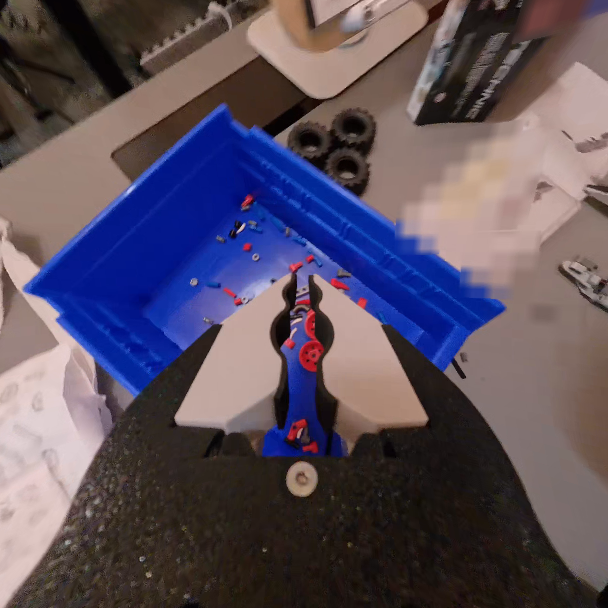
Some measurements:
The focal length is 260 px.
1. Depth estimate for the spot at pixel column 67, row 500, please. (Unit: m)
Its depth is about 0.206 m.
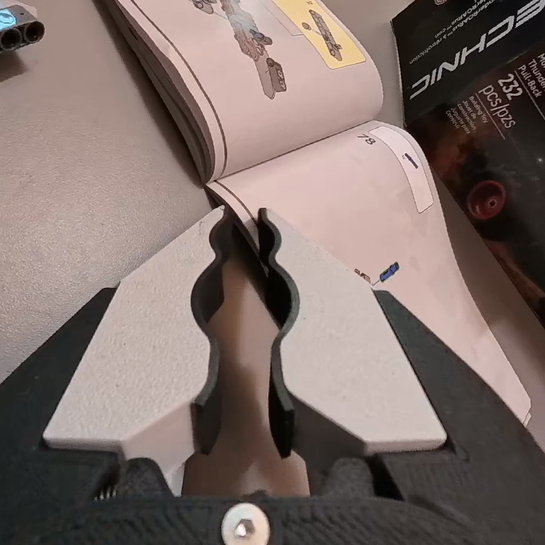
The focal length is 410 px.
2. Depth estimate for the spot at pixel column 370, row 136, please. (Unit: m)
Its depth is about 0.205 m.
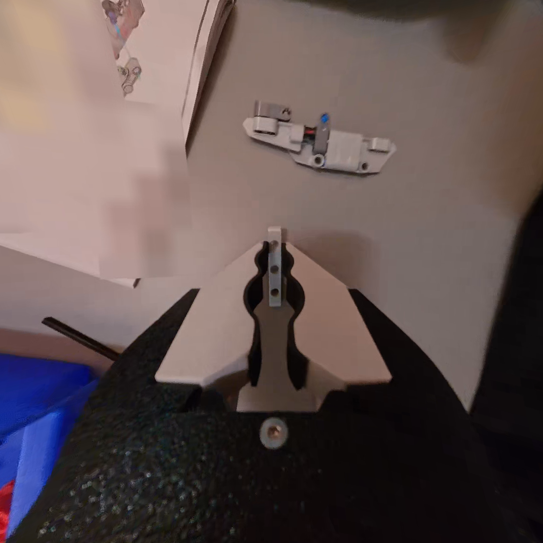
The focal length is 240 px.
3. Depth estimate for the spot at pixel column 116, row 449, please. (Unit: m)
Its depth is about 0.051 m.
